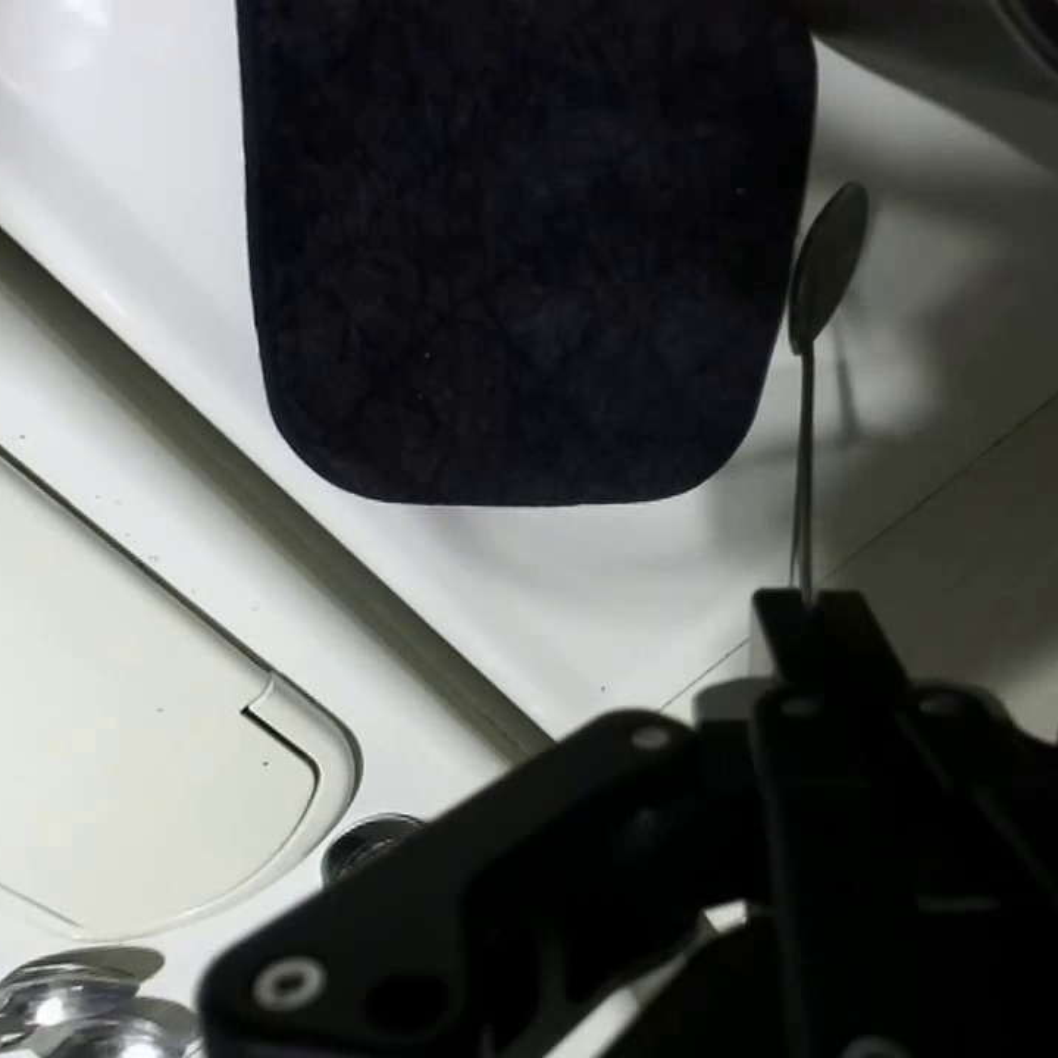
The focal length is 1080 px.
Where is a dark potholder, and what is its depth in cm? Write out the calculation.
Pixel: (531, 156)
Edge pixels: (250, 252), (791, 252)
Size in the image = 791 - 250 = 541 px
True size ≈ 15.5 cm
Distance = focal length · true size / size in the image = 1080 · 15.5 / 541 = 30.9 cm
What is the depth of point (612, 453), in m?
0.337
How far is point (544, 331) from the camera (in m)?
0.308
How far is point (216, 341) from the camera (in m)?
0.287
